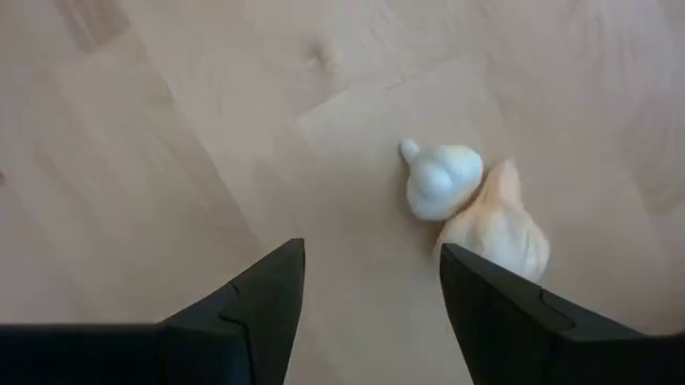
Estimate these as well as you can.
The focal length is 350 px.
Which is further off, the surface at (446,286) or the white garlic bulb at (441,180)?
The white garlic bulb at (441,180).
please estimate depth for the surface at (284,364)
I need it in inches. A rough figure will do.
3in.
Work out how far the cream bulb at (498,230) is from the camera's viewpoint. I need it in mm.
140mm.
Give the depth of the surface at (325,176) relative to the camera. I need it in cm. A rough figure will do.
18cm.
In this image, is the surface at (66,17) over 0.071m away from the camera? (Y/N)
Y.
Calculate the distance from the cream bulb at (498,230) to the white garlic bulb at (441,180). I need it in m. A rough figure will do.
0.03m.
